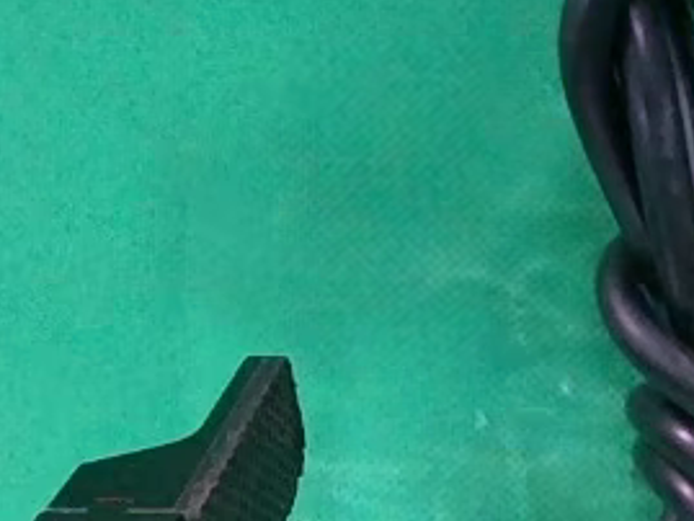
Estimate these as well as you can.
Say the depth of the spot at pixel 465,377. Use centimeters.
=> 17.1 cm.
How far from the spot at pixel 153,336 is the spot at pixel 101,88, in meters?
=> 0.039 m.
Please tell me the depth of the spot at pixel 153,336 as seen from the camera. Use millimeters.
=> 189 mm.
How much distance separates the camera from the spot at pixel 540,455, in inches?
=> 6.6 in.
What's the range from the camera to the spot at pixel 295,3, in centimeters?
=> 17.7 cm.
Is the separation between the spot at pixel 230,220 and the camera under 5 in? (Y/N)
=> N.
